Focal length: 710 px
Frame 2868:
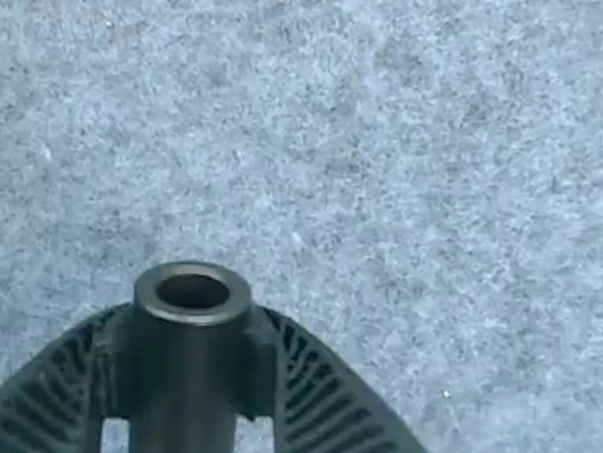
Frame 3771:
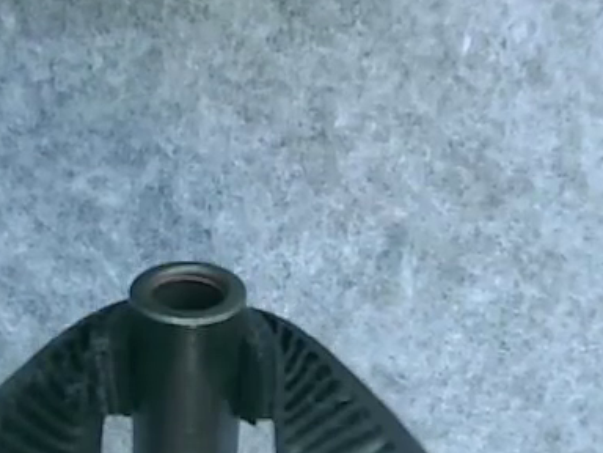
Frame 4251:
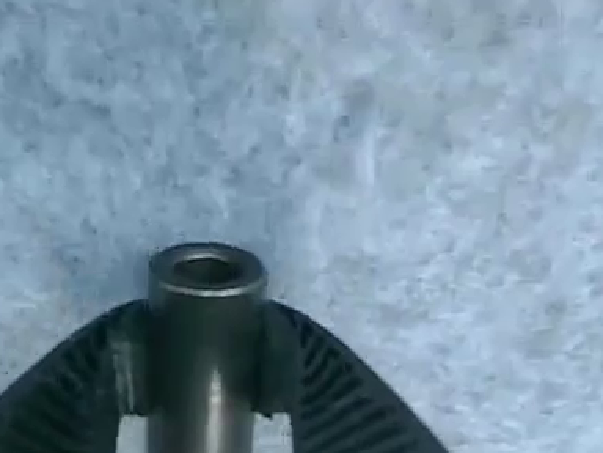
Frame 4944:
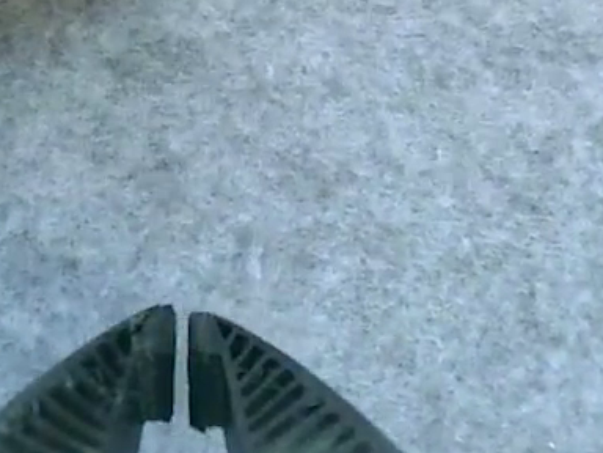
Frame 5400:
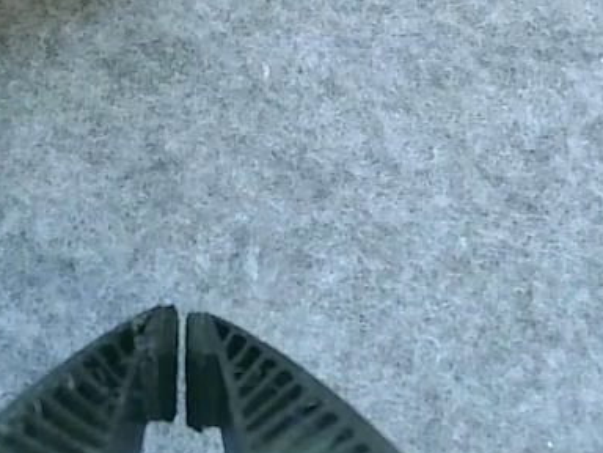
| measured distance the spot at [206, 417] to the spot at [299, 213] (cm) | 6.6 |
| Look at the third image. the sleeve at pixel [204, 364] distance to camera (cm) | 11.1 |
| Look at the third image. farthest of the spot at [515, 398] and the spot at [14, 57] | spot at [515, 398] |
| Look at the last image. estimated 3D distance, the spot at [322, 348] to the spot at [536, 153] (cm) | 7.4 |
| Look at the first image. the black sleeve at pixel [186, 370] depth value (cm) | 11.0 |
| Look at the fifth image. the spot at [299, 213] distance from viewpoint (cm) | 17.1 |
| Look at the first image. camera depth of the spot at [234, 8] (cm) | 16.6 |
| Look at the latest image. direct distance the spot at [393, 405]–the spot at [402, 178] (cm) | 5.3 |
